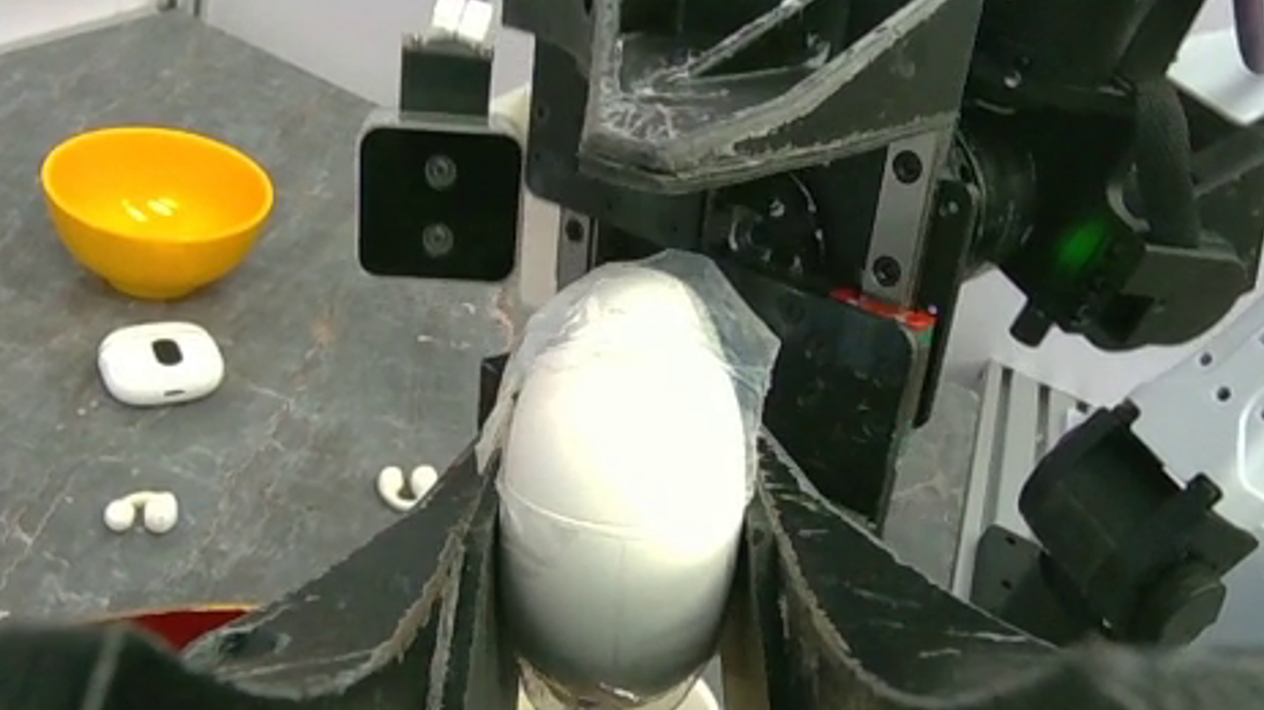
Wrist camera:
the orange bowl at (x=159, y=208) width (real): 10.2 cm
